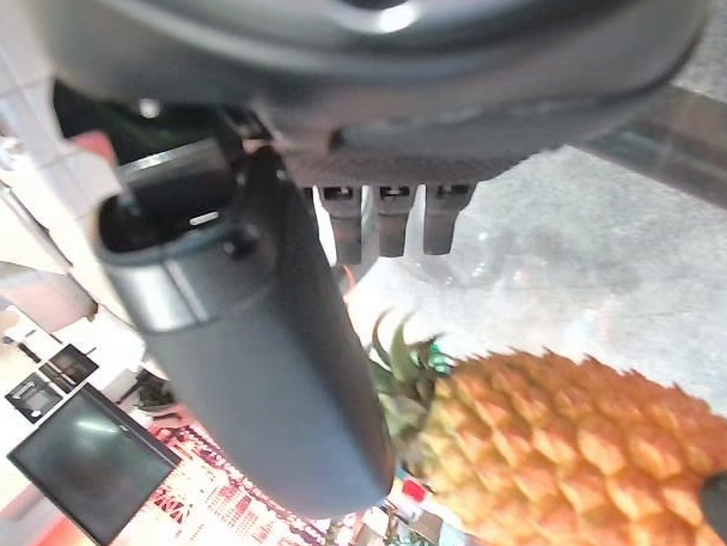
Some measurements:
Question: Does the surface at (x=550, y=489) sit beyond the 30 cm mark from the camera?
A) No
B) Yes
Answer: A

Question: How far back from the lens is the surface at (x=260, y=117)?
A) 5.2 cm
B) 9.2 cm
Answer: A

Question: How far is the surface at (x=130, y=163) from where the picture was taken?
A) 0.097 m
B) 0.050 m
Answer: B

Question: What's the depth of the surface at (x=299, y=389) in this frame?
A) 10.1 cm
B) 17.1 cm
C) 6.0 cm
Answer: C

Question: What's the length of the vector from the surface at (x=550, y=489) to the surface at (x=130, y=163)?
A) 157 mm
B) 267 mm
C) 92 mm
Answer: A

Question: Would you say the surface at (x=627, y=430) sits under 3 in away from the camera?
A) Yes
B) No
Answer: B

